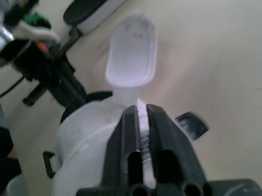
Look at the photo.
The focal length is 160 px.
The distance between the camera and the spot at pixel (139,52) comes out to 6 inches.
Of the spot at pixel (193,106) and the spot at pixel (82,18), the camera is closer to the spot at pixel (193,106).
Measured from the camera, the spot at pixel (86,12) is 11 inches away.
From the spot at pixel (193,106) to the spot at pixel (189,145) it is 3 inches.
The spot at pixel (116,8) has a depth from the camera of 10 inches.
